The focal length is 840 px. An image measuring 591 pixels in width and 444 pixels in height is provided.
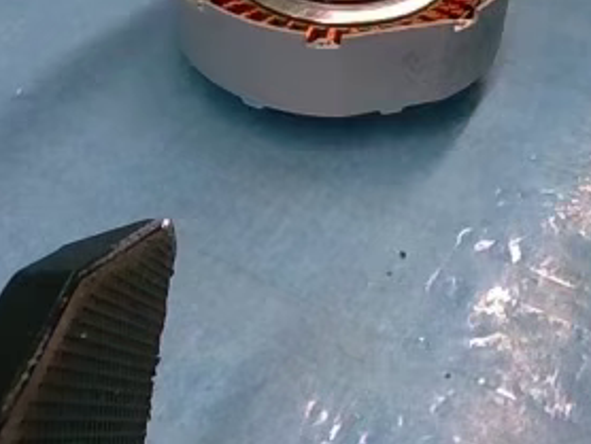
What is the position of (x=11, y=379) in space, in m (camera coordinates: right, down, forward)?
(-0.022, 0.012, 0.071)

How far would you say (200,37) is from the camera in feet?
0.687

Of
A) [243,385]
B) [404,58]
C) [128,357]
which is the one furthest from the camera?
[404,58]

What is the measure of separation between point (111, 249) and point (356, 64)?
0.121 metres

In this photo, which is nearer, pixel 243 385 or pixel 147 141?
pixel 243 385

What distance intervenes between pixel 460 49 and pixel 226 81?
0.060 metres

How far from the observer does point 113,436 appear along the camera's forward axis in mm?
88

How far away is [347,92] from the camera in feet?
0.669

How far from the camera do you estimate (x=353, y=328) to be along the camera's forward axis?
0.591ft

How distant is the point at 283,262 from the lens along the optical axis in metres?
0.191

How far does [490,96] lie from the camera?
0.761 feet

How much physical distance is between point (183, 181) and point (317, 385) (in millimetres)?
63

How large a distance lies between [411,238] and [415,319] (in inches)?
0.89

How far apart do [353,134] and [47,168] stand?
0.249 ft

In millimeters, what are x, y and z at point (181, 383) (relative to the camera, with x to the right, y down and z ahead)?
(-21, 31, 169)

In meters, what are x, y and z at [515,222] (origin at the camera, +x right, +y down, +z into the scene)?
(0.054, 0.000, 0.201)

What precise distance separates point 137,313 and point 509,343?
0.105 meters

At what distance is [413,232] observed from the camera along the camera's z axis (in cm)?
19.8

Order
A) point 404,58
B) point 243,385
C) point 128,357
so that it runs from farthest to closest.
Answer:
1. point 404,58
2. point 243,385
3. point 128,357

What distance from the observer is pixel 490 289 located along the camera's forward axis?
0.188 metres

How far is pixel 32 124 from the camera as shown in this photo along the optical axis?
0.215 m

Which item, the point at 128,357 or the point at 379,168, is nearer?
the point at 128,357

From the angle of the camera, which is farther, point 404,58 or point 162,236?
point 404,58
